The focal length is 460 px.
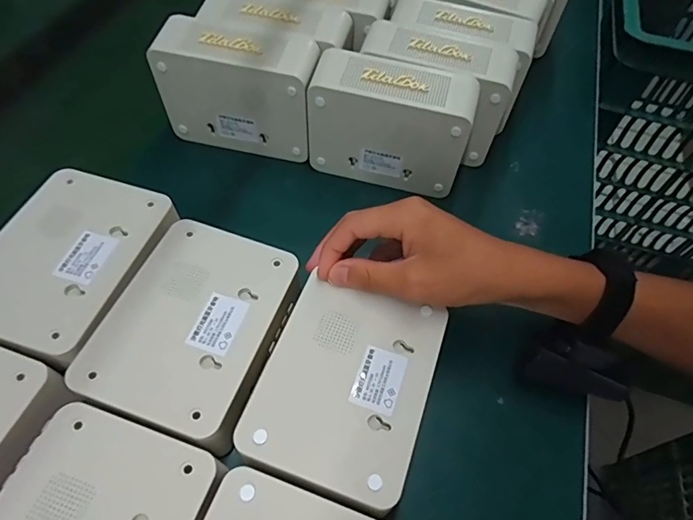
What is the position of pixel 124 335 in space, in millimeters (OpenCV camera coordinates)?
(-144, 49, 302)

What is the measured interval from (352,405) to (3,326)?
0.751ft

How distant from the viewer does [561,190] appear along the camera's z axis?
17.81 inches

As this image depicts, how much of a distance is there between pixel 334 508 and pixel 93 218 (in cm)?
26.5

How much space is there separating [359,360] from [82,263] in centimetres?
20.6

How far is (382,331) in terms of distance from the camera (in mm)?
312

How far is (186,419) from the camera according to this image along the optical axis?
0.906 feet

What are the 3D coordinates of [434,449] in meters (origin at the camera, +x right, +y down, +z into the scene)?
(0.063, 0.134, 0.326)

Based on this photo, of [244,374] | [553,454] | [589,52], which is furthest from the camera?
[589,52]

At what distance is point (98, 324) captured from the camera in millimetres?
306

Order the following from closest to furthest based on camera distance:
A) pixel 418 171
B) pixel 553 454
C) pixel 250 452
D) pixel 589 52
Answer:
pixel 250 452 → pixel 553 454 → pixel 418 171 → pixel 589 52

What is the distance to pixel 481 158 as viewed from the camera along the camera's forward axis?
459 mm

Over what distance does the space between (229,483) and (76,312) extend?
0.15 m

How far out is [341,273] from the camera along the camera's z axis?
0.32 m

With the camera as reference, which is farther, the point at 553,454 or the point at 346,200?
the point at 346,200

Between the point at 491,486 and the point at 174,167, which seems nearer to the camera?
the point at 491,486

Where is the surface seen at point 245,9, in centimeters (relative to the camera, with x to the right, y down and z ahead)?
(-9.1, -22.6, 41.8)

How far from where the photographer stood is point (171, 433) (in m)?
0.27

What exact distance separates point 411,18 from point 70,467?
438 mm

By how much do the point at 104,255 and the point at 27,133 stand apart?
0.28m

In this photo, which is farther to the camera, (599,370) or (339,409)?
(599,370)

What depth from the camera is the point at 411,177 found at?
431 millimetres

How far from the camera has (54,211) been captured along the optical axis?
1.149 ft
